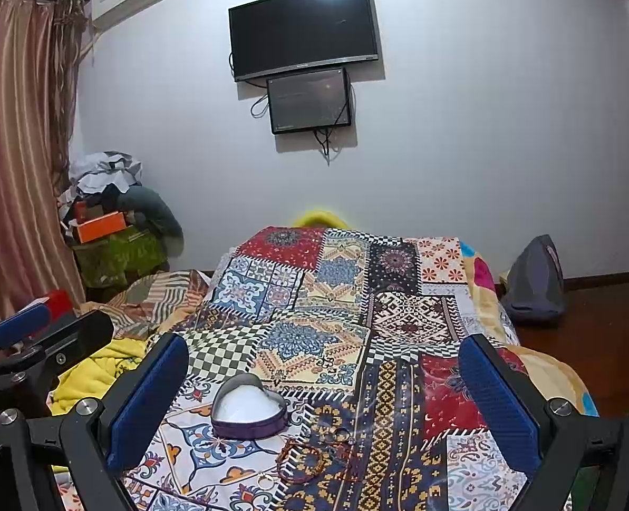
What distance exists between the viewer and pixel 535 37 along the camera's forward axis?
1097mm

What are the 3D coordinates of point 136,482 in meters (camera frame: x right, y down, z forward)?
(-0.214, 0.274, 0.277)

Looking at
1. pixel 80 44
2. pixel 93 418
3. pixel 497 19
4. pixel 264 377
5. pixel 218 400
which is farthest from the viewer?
pixel 80 44

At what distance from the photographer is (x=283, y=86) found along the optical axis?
1421mm

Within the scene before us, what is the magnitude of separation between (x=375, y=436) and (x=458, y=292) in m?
0.532

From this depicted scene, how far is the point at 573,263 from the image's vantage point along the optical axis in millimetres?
1474

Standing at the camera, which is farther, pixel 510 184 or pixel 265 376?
pixel 510 184

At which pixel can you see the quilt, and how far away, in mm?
(384, 505), 253 mm

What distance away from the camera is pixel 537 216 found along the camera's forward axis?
1.439 meters

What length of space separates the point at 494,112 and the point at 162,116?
183.5 centimetres

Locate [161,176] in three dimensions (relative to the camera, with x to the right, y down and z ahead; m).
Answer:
(-0.941, -0.477, 1.800)

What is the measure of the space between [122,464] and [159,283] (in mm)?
1344

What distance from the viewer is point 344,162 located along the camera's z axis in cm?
157.4

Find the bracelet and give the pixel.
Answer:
(300,463)

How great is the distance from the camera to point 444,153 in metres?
1.449

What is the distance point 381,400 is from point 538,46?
1.794 meters

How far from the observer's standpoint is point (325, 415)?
1.296 feet

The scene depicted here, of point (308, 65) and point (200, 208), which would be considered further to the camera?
point (200, 208)

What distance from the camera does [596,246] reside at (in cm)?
139.8
